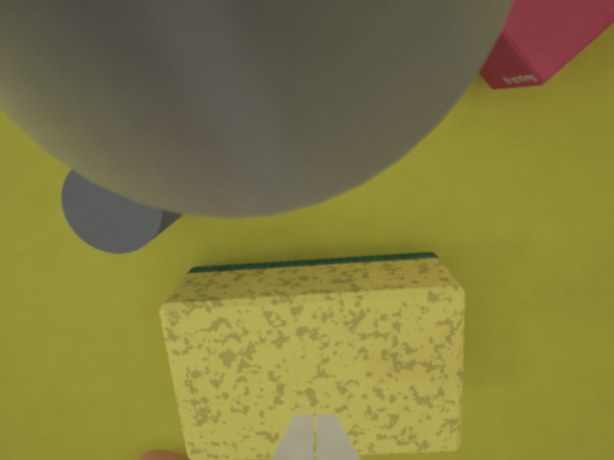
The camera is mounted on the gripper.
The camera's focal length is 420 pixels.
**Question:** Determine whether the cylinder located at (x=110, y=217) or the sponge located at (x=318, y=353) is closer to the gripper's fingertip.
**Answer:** The sponge.

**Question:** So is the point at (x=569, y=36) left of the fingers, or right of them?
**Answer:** Right.

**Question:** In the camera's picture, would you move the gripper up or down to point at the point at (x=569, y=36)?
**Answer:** Up.

